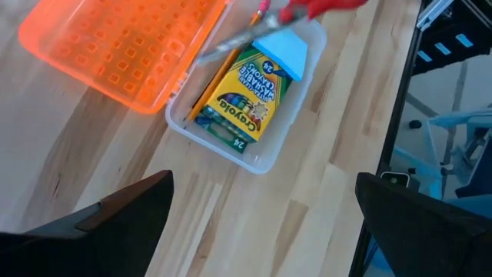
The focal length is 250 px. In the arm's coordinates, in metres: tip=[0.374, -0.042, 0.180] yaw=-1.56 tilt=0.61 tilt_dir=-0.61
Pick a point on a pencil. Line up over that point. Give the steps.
Pencil: pixel (233, 56)
Spot straight below the gripper: (194, 177)
Offset right in the image ≈ 0.041 m
Offset up in the image ≈ 0.148 m
Image right, in the arm's axes = (cos(yaw), sin(yaw)) = (cos(-1.56), sin(-1.56)) = (0.011, -1.000)
Image up, in the arm's axes = (-sin(yaw), cos(yaw)) = (1.000, 0.011)
Move = offset right × image right + offset up × image up = 0.041 × (0.011, -1.000) + 0.148 × (1.000, 0.011) = (0.148, -0.039) m
Goal = tip + move = (0.374, -0.042) + (0.148, -0.039) = (0.522, -0.081) m
Distance to move = √(0.148² + (-0.039)²) = 0.153 m
Lined up before the move (within 0.02 m)? 0.153 ≥ 0.02, so no
